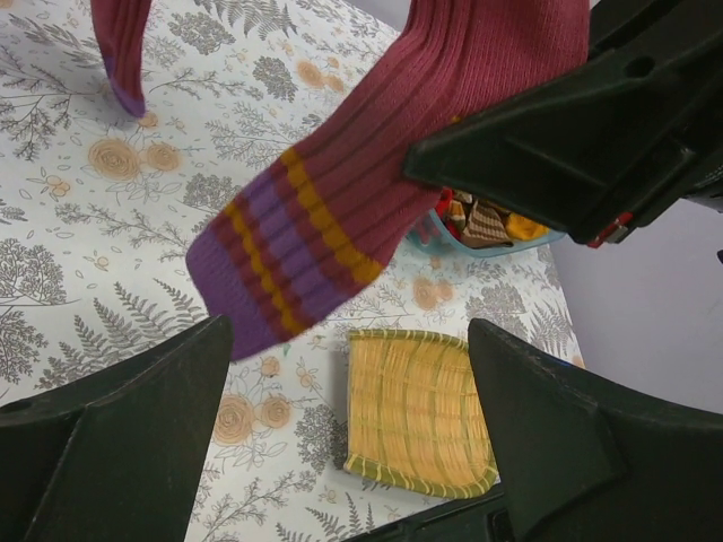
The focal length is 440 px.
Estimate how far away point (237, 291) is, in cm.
21.2
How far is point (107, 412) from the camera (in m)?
0.078
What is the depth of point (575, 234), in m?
0.184
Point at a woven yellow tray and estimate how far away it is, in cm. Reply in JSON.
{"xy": [418, 429], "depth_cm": 46.7}
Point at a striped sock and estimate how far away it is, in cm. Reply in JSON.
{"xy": [314, 228], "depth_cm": 18.2}
